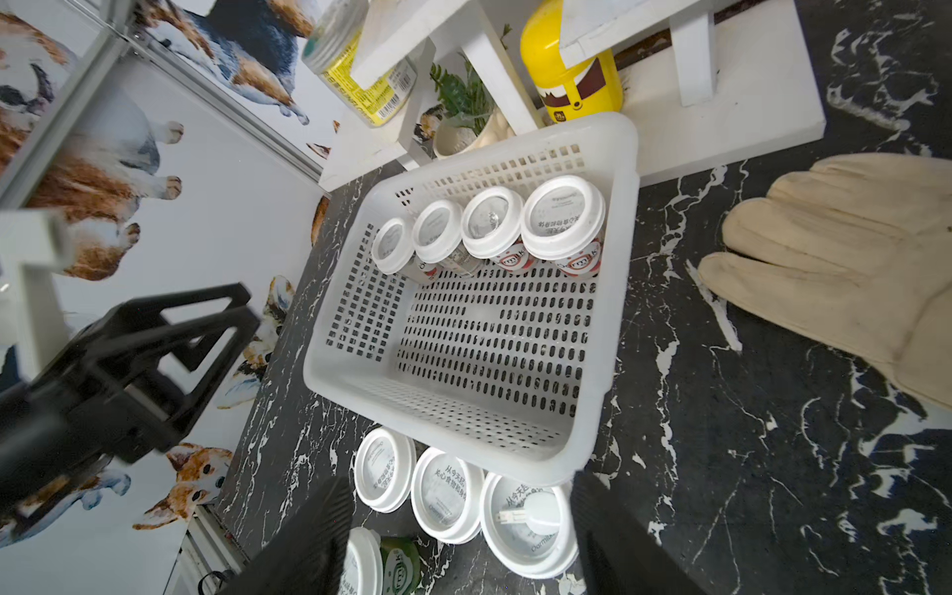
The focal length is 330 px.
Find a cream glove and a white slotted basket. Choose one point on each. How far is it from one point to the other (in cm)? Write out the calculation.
Cream glove: at (848, 232), depth: about 22.4 cm
White slotted basket: at (477, 364), depth: about 37.7 cm
Gap across the image: about 26.7 cm
Depth gap = 37.7 - 22.4 = 15.3 cm
Total distance = sqrt(gap across the image^2 + depth gap^2) = sqrt(26.7^2 + 15.3^2) = 30.8 cm
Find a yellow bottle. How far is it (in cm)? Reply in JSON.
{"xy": [580, 89], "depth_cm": 32.4}
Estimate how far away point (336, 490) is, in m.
0.082
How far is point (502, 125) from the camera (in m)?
0.379
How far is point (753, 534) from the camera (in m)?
0.211
